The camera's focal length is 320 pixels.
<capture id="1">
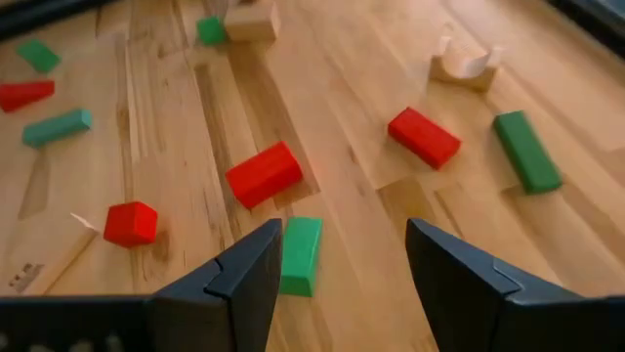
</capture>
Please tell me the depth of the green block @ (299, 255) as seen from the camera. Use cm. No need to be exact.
The depth is 25 cm.

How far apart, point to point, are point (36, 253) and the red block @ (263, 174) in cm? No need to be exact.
The distance is about 22 cm.

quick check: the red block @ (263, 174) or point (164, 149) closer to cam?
The red block @ (263, 174) is closest.

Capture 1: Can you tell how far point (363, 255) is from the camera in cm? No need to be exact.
26 cm.

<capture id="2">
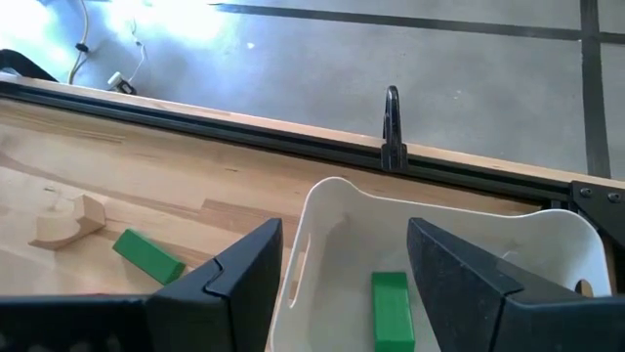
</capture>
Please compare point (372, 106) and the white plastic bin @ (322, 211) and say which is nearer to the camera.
The white plastic bin @ (322, 211), by the look of it.

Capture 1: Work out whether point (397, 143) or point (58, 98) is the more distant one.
Point (58, 98), it's more distant.

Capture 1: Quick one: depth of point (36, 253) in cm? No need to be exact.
Approximately 29 cm.

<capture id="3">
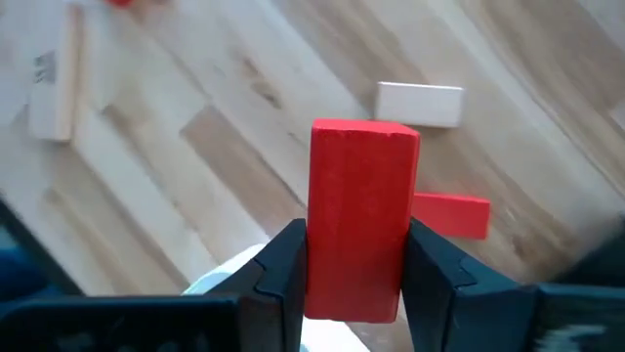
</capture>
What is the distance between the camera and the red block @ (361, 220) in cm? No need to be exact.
Estimated at 9 cm.

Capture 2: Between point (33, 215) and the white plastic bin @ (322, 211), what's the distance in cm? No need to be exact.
Approximately 35 cm.

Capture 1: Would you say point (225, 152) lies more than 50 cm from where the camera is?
No

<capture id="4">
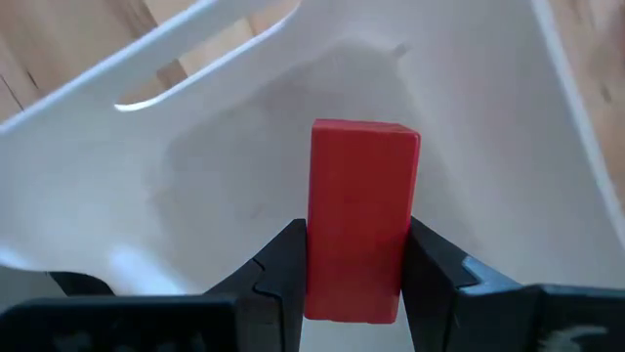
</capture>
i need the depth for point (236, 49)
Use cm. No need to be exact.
I'd estimate 14 cm.

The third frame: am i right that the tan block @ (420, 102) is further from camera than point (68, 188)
No

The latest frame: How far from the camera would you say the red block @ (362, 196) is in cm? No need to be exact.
8 cm from the camera.

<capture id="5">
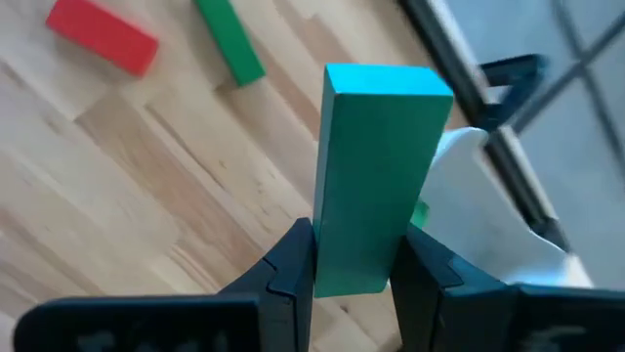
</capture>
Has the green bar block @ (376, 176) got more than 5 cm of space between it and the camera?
Yes

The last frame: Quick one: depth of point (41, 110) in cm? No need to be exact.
Looks like 23 cm.

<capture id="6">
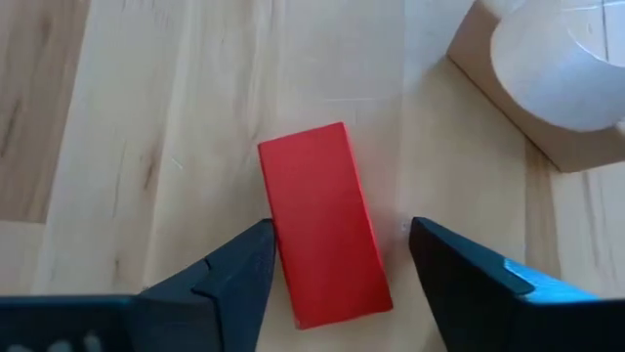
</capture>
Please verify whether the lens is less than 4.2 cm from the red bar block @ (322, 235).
No

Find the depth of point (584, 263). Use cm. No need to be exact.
Point (584, 263) sits about 10 cm away.

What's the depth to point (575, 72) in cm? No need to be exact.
Around 10 cm.

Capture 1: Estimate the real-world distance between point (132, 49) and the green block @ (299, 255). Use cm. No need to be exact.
Approximately 39 cm.

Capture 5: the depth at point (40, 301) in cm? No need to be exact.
Close to 24 cm.

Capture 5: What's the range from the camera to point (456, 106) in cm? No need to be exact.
Close to 34 cm.

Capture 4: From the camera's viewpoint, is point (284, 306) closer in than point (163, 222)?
Yes

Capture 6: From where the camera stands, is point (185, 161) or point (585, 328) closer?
Going with point (585, 328).

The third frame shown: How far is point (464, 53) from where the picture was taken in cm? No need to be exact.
24 cm, roughly.

